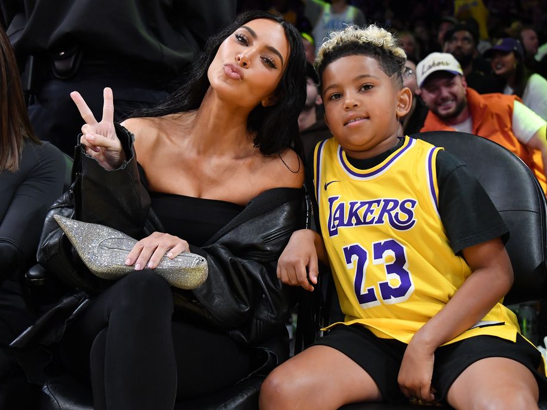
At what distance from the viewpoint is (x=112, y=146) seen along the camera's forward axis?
172 centimetres

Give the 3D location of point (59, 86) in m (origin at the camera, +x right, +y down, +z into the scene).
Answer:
(-0.75, -0.41, 2.43)

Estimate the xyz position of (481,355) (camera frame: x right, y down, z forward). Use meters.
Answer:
(0.50, 0.37, 1.66)

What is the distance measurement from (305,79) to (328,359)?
90 centimetres

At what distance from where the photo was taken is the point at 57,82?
245cm

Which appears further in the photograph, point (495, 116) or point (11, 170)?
point (495, 116)

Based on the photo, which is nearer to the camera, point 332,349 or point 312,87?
point 332,349

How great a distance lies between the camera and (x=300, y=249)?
73.2 inches

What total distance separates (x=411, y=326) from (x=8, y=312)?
3.76 ft

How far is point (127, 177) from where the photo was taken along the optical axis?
1.73 m

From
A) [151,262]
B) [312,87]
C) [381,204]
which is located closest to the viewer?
[151,262]

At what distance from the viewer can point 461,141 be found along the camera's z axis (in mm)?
2184

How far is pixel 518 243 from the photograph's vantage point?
2.01 metres

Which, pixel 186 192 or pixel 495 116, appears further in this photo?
pixel 495 116

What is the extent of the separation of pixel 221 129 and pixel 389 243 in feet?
2.06

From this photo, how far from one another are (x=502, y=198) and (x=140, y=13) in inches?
55.0

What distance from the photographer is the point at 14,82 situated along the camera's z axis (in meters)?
2.16

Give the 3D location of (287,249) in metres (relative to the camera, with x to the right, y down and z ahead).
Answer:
(0.04, 0.12, 1.88)

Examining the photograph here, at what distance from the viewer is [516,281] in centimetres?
199

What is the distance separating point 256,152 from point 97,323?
774 millimetres

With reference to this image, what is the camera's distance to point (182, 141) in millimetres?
2101

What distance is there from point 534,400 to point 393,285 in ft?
1.52

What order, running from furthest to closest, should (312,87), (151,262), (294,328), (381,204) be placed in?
(312,87), (294,328), (381,204), (151,262)
